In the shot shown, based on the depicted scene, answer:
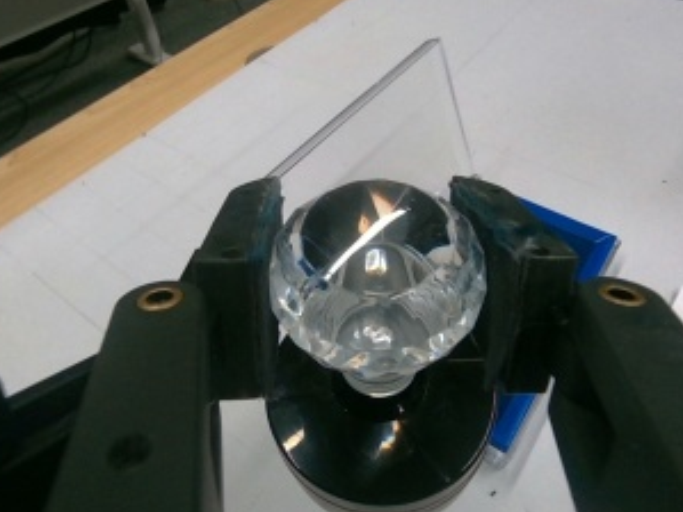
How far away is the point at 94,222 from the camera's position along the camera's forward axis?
30.3cm

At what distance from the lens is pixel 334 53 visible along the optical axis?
415mm

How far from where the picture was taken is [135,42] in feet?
5.755

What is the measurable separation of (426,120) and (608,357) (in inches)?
8.08

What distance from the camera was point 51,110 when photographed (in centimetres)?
153.2

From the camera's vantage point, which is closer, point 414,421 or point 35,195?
point 414,421

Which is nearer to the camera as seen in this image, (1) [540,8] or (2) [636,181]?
(2) [636,181]

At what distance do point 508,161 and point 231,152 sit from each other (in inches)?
7.26

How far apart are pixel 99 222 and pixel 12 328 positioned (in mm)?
77

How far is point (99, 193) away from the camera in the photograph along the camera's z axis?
1.052 ft

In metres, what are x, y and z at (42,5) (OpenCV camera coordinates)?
(-0.870, -0.727, 1.421)

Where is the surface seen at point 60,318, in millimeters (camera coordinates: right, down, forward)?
(-148, 33, 261)

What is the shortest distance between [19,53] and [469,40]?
1.729 metres

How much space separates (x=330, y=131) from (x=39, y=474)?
166 mm

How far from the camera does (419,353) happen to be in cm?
8.4

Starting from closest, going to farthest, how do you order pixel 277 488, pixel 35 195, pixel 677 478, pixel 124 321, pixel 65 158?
pixel 677 478 < pixel 124 321 < pixel 277 488 < pixel 35 195 < pixel 65 158

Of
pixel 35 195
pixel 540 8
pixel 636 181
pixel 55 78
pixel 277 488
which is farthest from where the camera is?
pixel 55 78

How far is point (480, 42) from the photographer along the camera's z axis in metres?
0.416

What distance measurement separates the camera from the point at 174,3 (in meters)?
1.997

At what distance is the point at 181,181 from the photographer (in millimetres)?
324

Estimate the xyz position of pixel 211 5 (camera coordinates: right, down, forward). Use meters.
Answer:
(-0.523, -1.004, 1.972)

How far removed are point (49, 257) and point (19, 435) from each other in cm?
25.7

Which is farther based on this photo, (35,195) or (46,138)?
(46,138)
